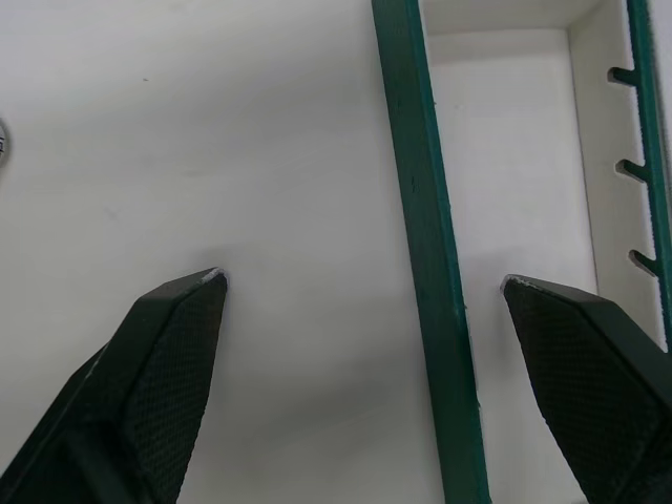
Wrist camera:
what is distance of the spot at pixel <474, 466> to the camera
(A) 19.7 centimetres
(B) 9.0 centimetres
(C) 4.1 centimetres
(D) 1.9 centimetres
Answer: (B) 9.0 centimetres
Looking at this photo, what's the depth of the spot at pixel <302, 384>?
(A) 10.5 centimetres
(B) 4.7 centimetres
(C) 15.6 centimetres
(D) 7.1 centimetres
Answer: (A) 10.5 centimetres
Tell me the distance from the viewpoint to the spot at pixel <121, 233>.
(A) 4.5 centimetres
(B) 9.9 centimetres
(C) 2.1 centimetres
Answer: (B) 9.9 centimetres
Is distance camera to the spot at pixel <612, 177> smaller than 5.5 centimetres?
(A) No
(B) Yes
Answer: (A) No
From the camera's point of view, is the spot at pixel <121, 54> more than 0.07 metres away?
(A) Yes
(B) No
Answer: (A) Yes
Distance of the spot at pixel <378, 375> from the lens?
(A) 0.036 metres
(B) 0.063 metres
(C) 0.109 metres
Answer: (C) 0.109 metres
